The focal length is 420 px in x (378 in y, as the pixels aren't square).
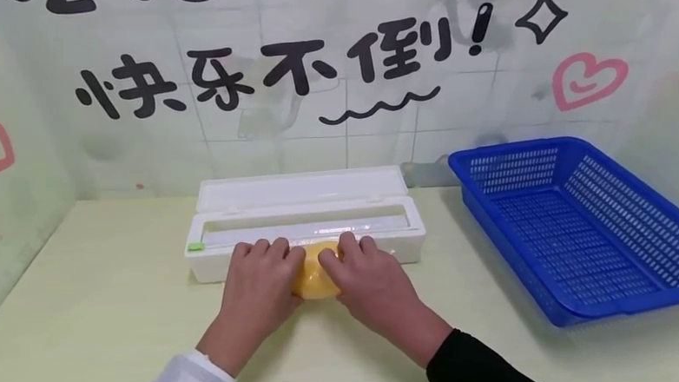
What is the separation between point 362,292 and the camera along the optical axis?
1.560ft

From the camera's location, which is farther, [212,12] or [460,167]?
[460,167]

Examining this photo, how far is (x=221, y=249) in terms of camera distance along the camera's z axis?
1.949ft

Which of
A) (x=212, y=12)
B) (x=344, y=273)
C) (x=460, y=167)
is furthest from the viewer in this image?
(x=460, y=167)

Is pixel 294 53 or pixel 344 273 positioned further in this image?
pixel 294 53

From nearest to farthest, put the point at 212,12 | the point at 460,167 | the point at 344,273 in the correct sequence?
the point at 344,273 → the point at 212,12 → the point at 460,167

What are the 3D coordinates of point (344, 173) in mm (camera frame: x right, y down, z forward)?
(9, -33, 708)

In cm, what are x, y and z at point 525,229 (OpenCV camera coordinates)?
(31.1, 6.9, 70.5)

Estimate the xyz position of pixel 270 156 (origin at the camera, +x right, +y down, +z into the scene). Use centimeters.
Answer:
(-12.2, -6.8, 72.7)

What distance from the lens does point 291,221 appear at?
0.643m

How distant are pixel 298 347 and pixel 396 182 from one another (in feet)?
1.015

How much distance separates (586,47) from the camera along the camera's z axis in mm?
622

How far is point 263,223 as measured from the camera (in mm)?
640

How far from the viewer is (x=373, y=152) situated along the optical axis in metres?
0.741

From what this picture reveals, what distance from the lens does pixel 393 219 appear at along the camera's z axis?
2.106 ft

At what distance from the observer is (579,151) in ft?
2.406

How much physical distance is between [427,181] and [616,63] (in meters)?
0.374

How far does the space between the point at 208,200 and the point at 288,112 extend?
0.202 m

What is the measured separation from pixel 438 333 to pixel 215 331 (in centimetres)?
23.4

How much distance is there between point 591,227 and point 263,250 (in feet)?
1.782

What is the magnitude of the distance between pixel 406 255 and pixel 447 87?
0.301 meters

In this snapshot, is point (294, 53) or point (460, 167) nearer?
point (294, 53)

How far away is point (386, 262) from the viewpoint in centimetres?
49.1
